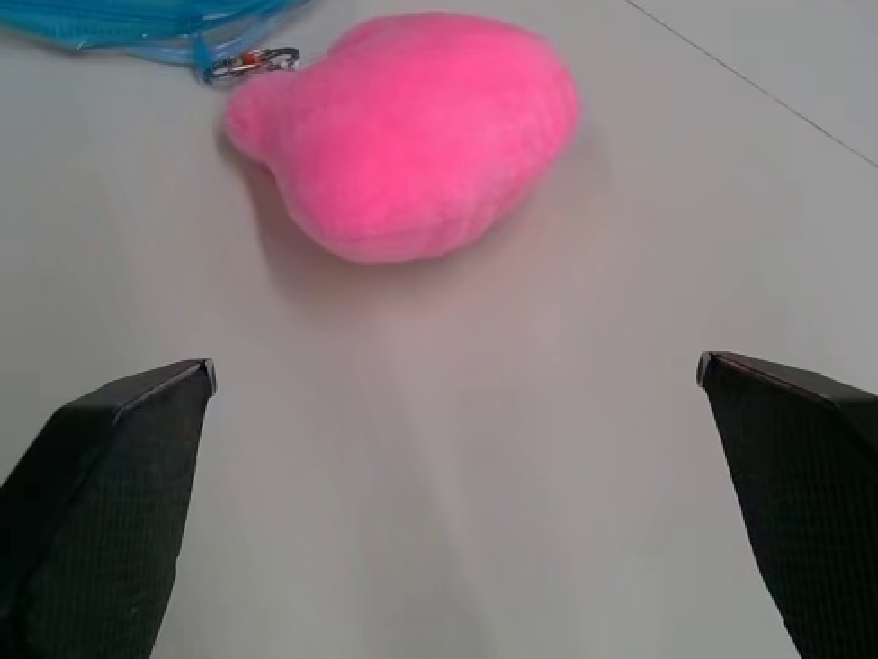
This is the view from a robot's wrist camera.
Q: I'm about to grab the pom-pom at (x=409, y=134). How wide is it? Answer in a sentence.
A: Side to side, the width of the pom-pom at (x=409, y=134) is about 9.2 cm.
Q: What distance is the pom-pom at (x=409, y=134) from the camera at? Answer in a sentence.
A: From the lens, the pom-pom at (x=409, y=134) is about 18.4 cm away.
